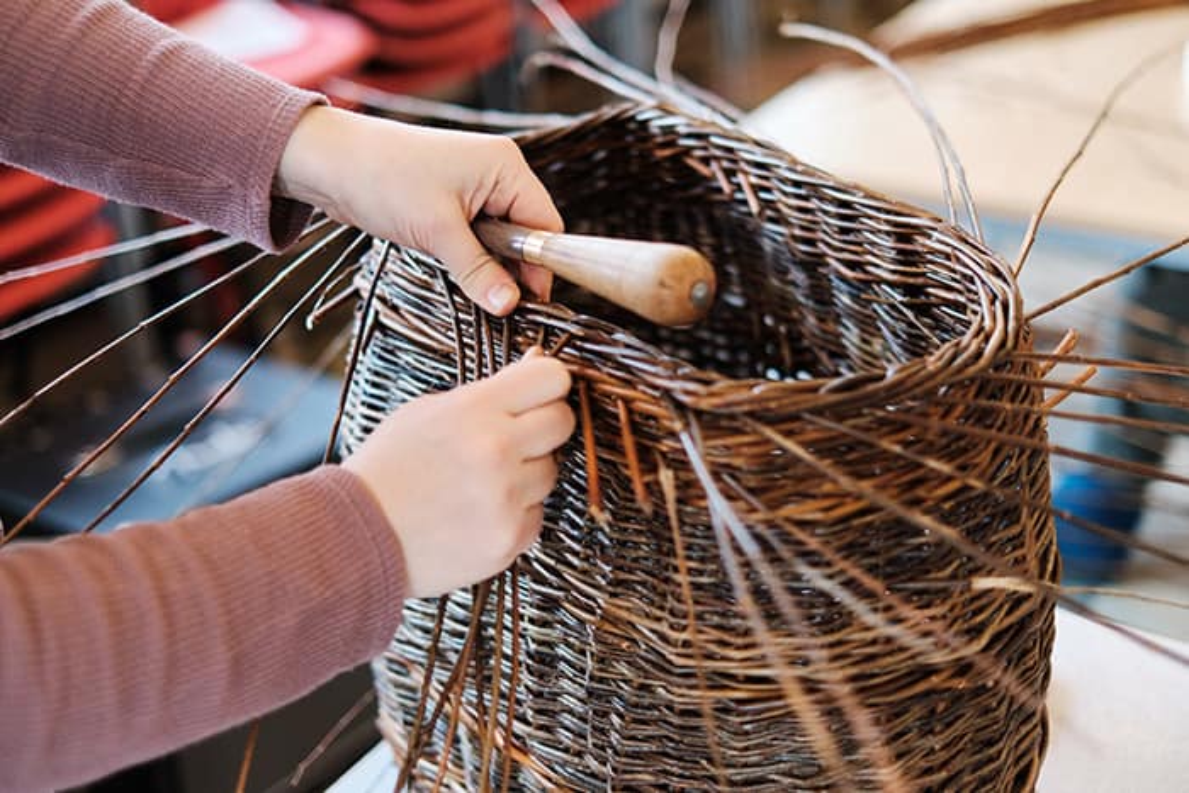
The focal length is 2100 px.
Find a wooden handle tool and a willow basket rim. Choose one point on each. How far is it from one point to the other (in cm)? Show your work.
Wooden handle tool: at (615, 269), depth: about 105.2 cm
Willow basket rim: at (804, 393), depth: about 99.3 cm
Gap across the image: about 10.8 cm
Depth gap = 105.2 - 99.3 = 5.9 cm
Distance = sqrt(gap across the image^2 + depth gap^2) = sqrt(10.8^2 + 5.9^2) = 12.3 cm
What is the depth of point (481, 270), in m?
1.111
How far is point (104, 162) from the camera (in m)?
1.212
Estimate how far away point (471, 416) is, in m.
1.033
